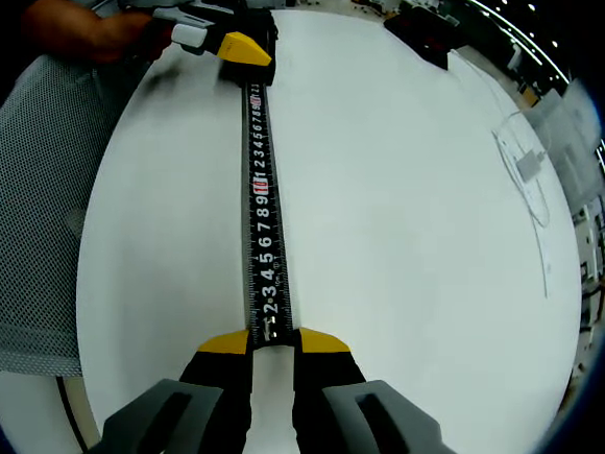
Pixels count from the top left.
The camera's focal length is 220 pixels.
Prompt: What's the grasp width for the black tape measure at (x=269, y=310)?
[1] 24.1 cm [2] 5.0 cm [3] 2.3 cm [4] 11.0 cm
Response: [3]

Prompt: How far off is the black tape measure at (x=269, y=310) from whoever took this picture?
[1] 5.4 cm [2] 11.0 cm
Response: [2]

